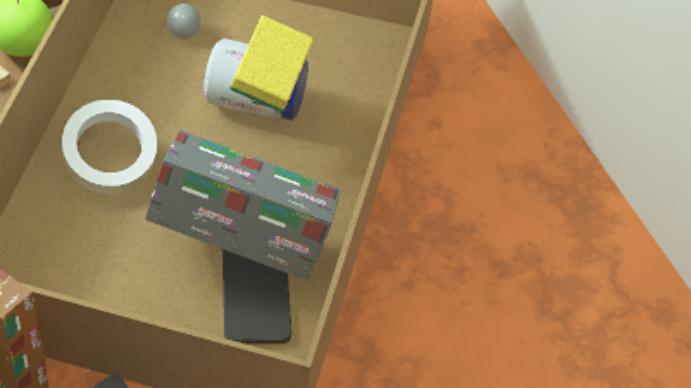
(1) Tell me how far into the scene the surface at x=247, y=21 sits, measured from the camera.
(A) 0.89 m
(B) 0.47 m
(C) 1.68 m
(D) 0.25 m
Solution: (C)
(2) Depth reading at the surface at x=168, y=387?
(A) 1.33 m
(B) 3.21 m
(C) 2.07 m
Solution: (A)
(3) Could you estimate how far the surface at x=21, y=269 is from the camera?
(A) 2.82 m
(B) 1.41 m
Solution: (B)
(4) What is the true 3D distance from the surface at x=21, y=269 to the surface at x=168, y=387?
(A) 0.15 m
(B) 0.11 m
(C) 0.22 m
(D) 0.32 m
Solution: (C)
(5) Find the depth of the surface at x=402, y=347.
(A) 1.40 m
(B) 3.29 m
(C) 2.14 m
Solution: (A)
(6) Need to know how much deeper the surface at x=366, y=66 is than the surface at x=324, y=223.
(A) 0.28 m
(B) 0.19 m
(C) 0.13 m
Solution: (A)
(7) What's the straight distance from the surface at x=324, y=223 over to the surface at x=366, y=66?
(A) 0.34 m
(B) 0.71 m
(C) 0.49 m
Solution: (A)
